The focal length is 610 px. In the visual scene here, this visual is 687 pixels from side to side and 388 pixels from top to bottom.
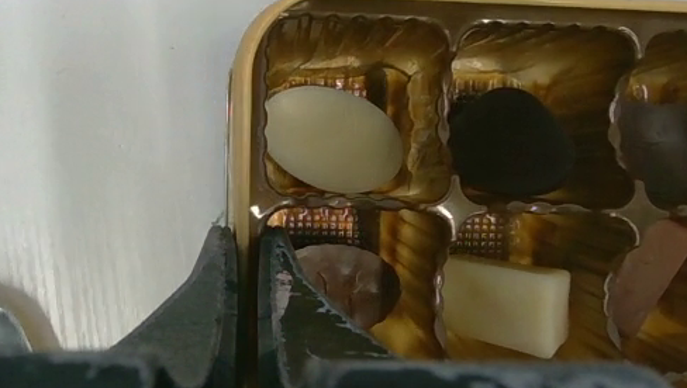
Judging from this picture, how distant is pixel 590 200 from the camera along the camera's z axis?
17.7 centimetres

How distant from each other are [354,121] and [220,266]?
0.065 meters

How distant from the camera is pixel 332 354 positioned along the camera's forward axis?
0.254 feet

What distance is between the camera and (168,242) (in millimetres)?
200

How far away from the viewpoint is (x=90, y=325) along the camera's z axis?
0.192m

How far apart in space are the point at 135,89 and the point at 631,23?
0.481 ft

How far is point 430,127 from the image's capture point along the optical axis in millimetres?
167

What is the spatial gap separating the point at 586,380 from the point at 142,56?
19.3 centimetres

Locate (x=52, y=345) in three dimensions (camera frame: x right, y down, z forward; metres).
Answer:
(-0.094, 0.049, 0.188)

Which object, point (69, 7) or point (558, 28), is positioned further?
point (69, 7)

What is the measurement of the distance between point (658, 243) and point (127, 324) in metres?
0.159

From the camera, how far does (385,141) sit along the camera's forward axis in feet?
0.538

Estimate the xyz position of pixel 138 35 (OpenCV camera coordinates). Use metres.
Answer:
(-0.071, -0.055, 0.201)

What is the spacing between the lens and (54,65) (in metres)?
0.194

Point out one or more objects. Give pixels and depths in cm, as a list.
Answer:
- tin [555, 0]: 14.0 cm

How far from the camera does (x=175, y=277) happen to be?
200 millimetres

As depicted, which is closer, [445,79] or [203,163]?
[445,79]

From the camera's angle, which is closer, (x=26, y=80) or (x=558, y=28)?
(x=558, y=28)
